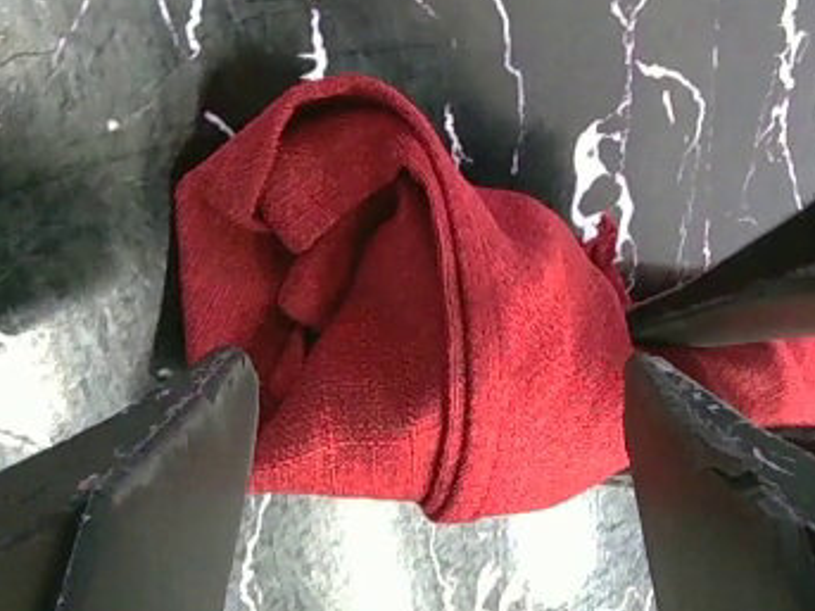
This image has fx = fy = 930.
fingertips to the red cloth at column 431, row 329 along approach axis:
1.5 cm.
